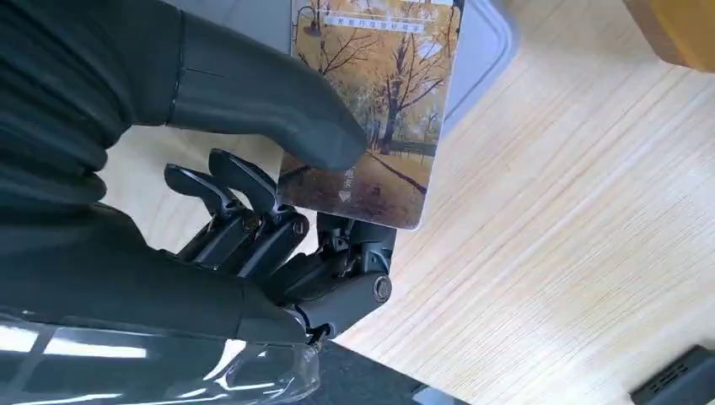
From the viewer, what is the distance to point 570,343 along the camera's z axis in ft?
0.866

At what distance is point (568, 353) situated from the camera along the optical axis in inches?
10.62

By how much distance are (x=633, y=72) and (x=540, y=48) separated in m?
0.050

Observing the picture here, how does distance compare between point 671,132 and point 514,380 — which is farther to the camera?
point 514,380

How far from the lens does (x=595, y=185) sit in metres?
0.196

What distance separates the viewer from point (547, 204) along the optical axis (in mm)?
199

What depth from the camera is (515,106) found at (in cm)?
17.0

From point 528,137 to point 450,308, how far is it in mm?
114

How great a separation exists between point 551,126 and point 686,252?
14.7cm

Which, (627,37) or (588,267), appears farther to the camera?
(588,267)

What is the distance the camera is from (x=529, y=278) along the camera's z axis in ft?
0.738

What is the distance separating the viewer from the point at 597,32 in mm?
158

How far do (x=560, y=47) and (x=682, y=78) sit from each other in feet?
0.221

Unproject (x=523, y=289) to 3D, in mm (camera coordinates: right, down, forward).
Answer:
(104, 53, 229)

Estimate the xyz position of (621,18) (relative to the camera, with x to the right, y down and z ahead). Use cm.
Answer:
(11.4, -8.1, 15.6)

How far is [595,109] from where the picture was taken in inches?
6.86

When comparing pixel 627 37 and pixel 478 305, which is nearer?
pixel 627 37

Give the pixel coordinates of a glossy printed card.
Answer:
(372, 110)
